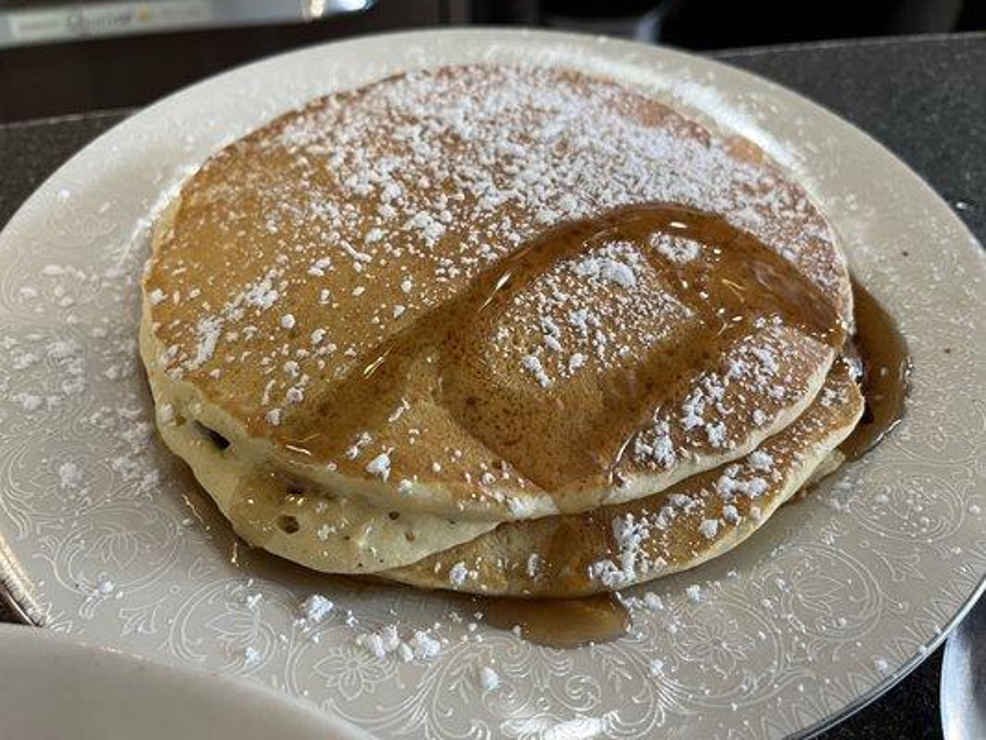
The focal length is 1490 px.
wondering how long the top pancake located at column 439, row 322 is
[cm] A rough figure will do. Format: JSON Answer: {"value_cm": 15}
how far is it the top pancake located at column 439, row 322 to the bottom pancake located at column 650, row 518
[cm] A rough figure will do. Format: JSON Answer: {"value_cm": 6}
